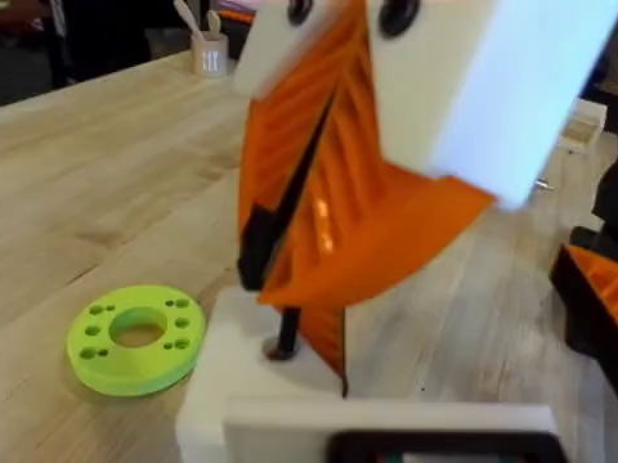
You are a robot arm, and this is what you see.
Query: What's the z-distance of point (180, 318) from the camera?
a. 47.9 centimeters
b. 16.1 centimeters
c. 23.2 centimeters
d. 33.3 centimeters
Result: d
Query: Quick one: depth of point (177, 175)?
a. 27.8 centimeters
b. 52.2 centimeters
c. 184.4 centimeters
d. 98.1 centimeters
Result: b
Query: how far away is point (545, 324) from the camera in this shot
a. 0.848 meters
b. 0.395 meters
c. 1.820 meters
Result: b
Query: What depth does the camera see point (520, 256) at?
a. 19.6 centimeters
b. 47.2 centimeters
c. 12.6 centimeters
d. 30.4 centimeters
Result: b
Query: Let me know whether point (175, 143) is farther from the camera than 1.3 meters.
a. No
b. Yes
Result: a
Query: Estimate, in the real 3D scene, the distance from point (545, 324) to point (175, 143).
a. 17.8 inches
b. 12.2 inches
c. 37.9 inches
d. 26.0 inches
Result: a
